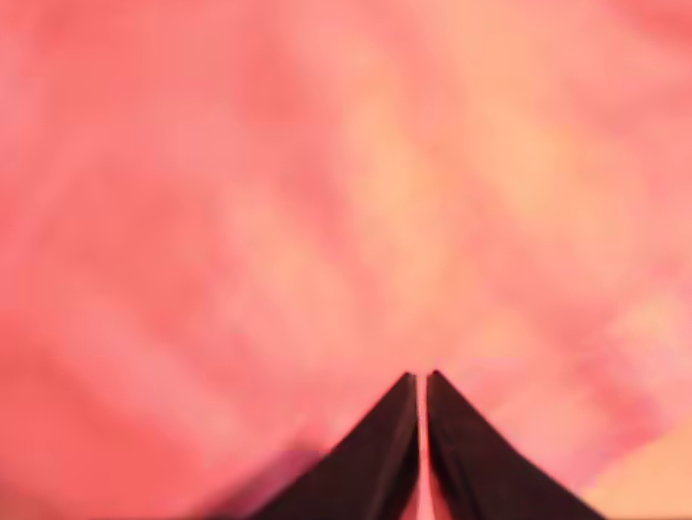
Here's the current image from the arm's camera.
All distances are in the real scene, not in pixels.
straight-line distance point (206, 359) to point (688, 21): 284 mm.
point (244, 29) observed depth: 238 mm.
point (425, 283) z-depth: 215 mm.
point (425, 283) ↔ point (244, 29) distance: 112 mm.
